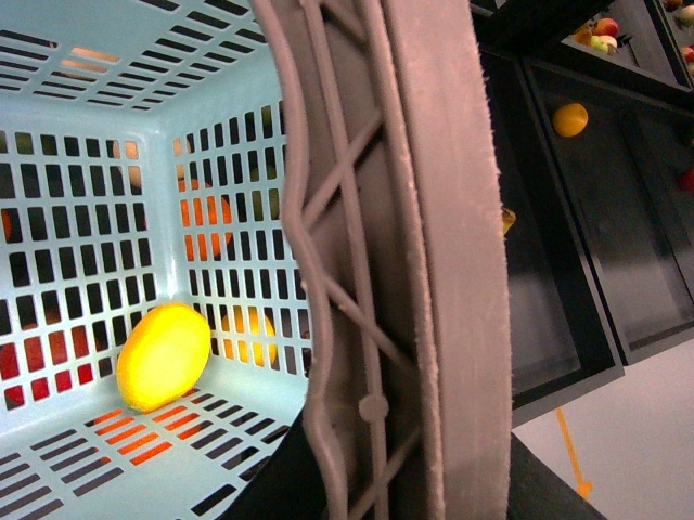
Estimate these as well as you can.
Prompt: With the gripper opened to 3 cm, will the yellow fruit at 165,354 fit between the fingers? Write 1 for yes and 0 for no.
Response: 0

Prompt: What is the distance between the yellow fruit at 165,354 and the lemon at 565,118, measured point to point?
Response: 110.1 cm

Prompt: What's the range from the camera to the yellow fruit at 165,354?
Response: 29.1 cm

